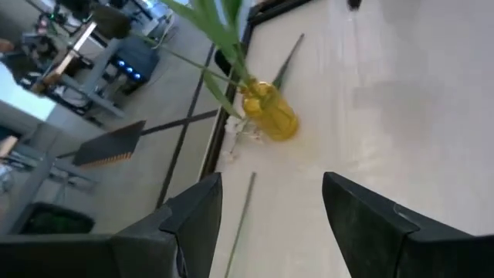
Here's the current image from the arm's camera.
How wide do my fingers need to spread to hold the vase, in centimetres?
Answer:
6.2 cm
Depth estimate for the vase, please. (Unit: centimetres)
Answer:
40.0 cm
